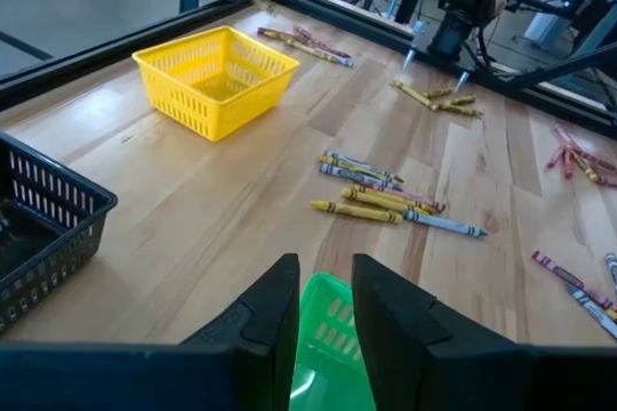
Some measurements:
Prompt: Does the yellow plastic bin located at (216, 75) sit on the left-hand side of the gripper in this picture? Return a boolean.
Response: True

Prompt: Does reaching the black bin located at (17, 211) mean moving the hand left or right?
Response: Left

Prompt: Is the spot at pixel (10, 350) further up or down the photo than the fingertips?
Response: Down

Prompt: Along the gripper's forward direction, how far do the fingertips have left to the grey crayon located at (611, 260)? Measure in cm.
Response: ~25.7cm

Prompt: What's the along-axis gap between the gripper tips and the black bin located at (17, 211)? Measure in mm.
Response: ~154mm

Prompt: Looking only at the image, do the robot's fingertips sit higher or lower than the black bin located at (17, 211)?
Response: Lower

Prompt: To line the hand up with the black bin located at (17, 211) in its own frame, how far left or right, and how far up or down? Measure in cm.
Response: 21.5cm left, 3.9cm down

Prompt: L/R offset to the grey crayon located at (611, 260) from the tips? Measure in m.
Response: 0.330m right

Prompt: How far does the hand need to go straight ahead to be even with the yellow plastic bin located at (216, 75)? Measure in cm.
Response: ~40.0cm

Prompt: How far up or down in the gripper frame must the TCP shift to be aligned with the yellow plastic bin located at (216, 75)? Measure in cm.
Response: 5.4cm up

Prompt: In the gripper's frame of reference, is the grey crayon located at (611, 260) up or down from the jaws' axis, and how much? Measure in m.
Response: 0.133m down

